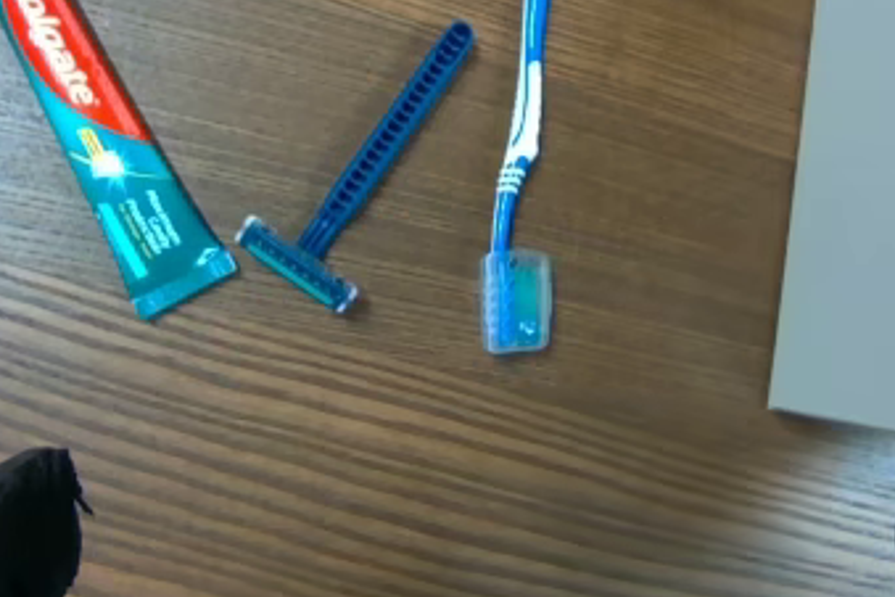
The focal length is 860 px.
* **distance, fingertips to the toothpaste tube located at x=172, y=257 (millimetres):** 215
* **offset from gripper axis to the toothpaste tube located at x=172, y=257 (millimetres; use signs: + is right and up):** -106, -72
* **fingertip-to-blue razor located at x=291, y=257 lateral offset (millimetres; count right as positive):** -68
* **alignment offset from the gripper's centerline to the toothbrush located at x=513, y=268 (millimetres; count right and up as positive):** +7, -91
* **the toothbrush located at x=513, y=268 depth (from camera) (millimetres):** 313
